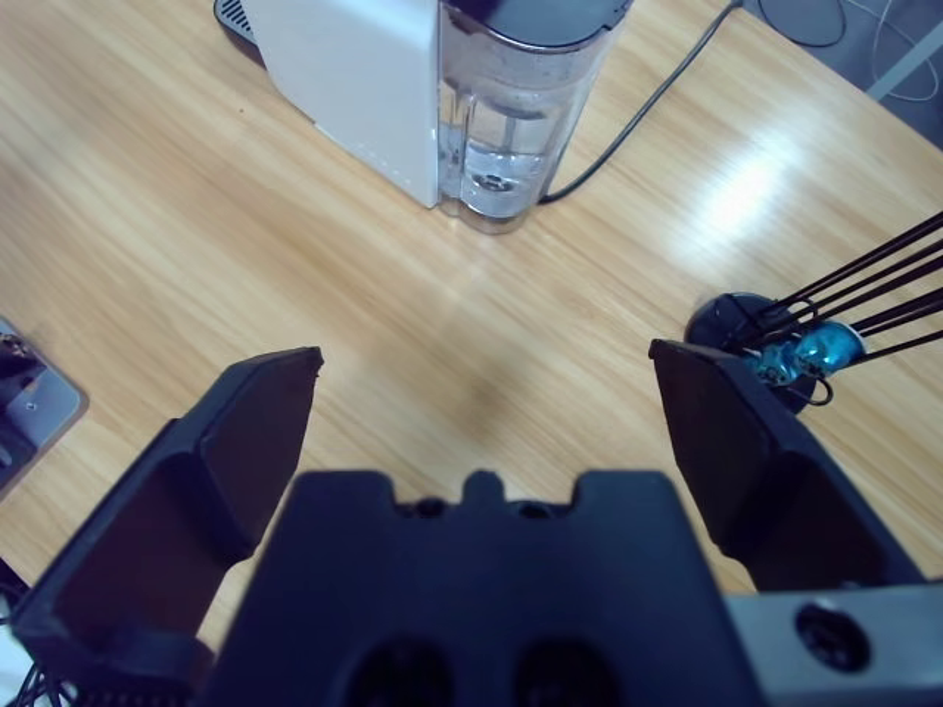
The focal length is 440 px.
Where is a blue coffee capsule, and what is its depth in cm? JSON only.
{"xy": [833, 345], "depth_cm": 25.6}
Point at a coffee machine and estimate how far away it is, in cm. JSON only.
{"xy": [457, 96], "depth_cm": 24.8}
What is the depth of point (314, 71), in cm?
30.9
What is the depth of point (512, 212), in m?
0.34
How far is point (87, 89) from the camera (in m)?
0.36
